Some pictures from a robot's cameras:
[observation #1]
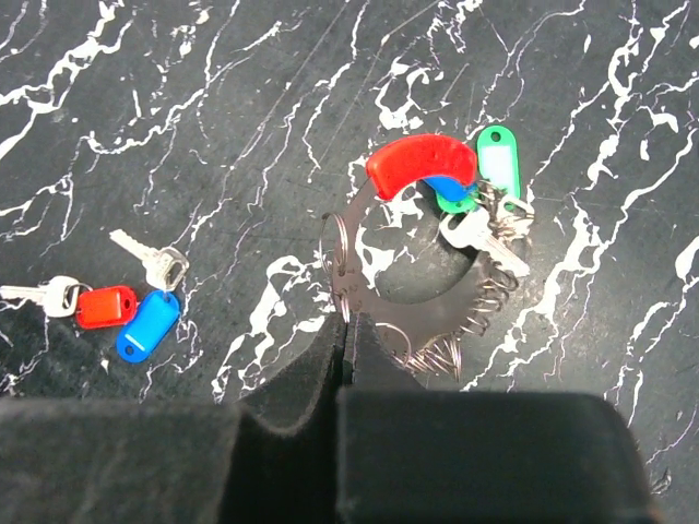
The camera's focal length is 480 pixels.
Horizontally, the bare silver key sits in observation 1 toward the right.
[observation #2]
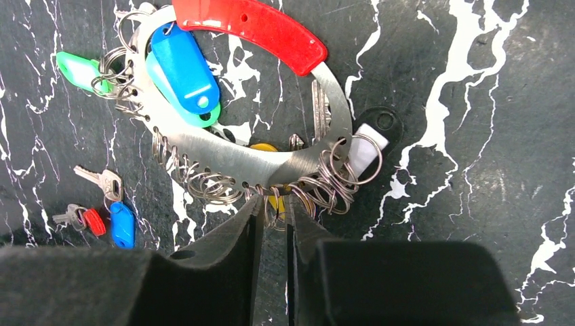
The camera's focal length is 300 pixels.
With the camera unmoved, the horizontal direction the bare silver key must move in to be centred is right.
